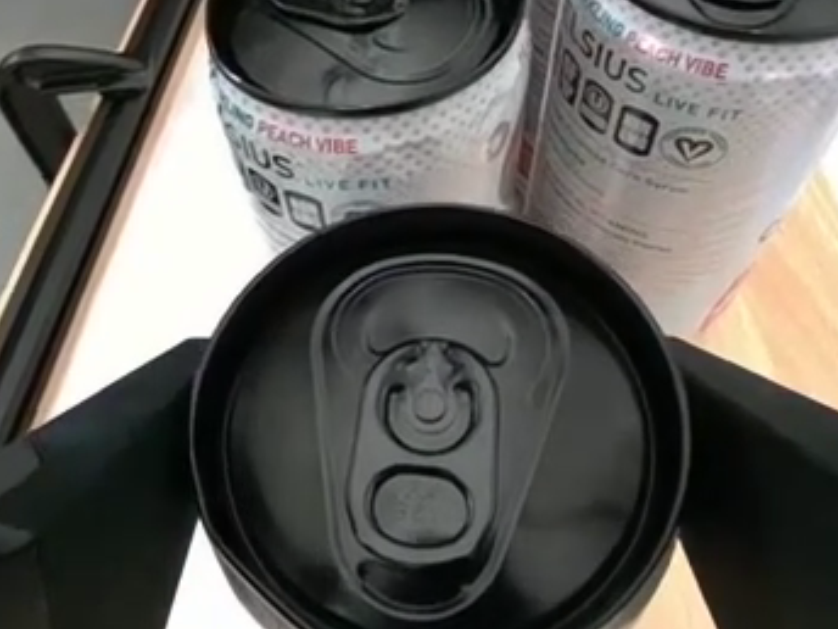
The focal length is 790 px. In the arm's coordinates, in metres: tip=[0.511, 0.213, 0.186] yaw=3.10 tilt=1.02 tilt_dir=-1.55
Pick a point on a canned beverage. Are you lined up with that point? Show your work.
Canned beverage: pixel (437, 425)
Going straight down, the gripper lands at: (418, 369)
Offset right in the picture ≈ 0.002 m
Offset up in the picture ≈ -0.018 m
Picture right, in the arm's axes = (cos(yaw), sin(yaw)) = (cos(3.10), sin(3.10)) = (-0.999, 0.042)
Picture up, in the arm's axes = (-sin(yaw), cos(yaw)) = (-0.042, -0.999)
Move = offset right * picture right + offset up * picture up = 0.002 * (-0.999, 0.042) + (-0.018) * (-0.042, -0.999) = (-0.001, 0.018) m
New position = tip + move = (0.511, 0.213) + (-0.001, 0.018) = (0.510, 0.231) m
Distance to move = sqrt((-0.001)^2 + 0.018^2) = 0.018 m
Lined up (within 0.02 m)? 0.018 < 0.02, so yes
